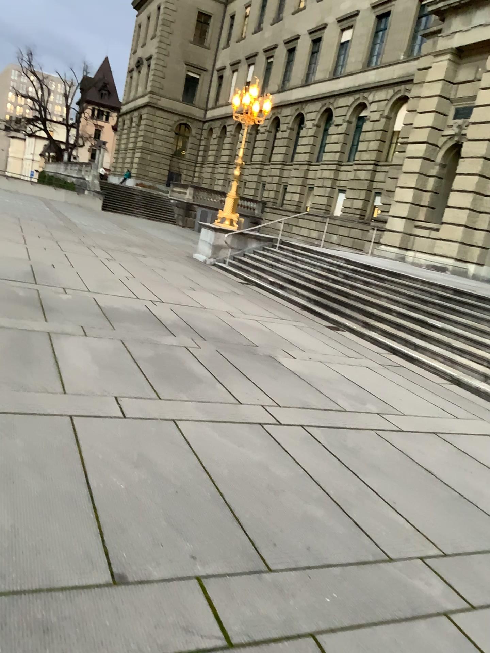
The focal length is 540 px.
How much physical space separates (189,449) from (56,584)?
155 centimetres

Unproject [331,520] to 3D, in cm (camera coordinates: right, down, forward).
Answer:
(51, 117, 315)

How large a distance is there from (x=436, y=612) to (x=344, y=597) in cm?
45

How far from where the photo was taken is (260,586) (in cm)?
243

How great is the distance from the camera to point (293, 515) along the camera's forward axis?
3105 mm

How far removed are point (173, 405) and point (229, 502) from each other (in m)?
1.44

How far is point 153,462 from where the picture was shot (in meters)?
3.35

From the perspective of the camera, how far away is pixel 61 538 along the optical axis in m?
2.45

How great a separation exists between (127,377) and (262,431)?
1.30 m

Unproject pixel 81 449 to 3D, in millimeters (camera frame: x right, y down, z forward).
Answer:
(-988, 788, 3295)

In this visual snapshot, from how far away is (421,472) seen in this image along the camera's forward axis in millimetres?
4195

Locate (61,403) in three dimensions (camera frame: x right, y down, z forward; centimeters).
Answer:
(-131, 60, 389)

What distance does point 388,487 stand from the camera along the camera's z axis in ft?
12.4

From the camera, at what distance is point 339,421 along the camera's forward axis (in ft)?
16.2

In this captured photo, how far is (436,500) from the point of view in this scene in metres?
3.77

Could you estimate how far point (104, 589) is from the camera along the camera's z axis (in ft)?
7.23

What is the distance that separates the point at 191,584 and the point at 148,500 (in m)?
0.66
